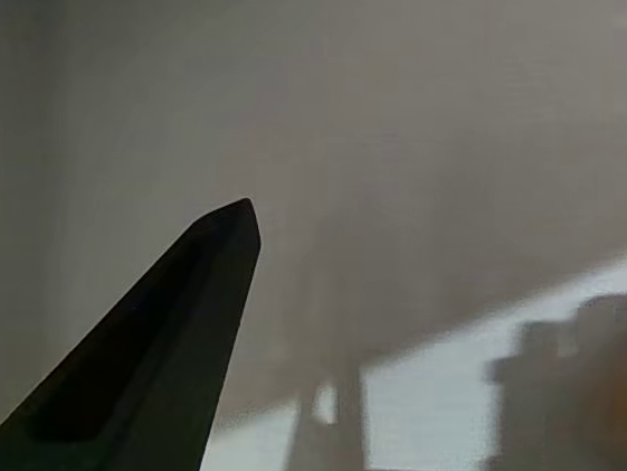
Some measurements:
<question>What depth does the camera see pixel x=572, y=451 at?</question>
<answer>5.7 inches.</answer>
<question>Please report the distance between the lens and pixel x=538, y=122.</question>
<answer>7.4 inches.</answer>
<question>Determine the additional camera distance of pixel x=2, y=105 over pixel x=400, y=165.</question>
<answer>3.7 inches.</answer>
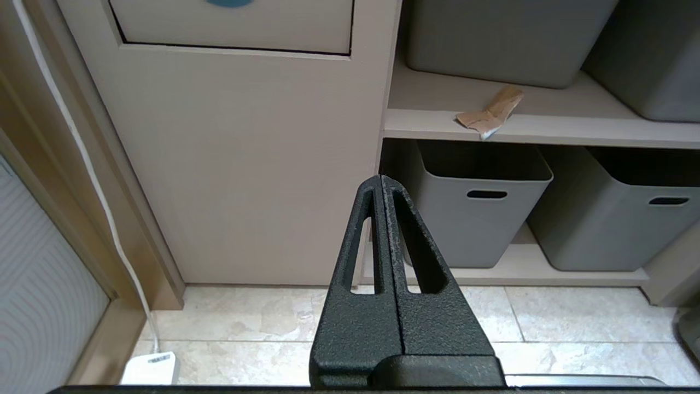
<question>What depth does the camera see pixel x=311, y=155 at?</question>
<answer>23.1 inches.</answer>
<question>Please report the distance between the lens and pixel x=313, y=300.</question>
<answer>33.0 inches.</answer>
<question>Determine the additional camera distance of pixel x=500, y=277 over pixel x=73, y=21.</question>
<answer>17.6 inches.</answer>
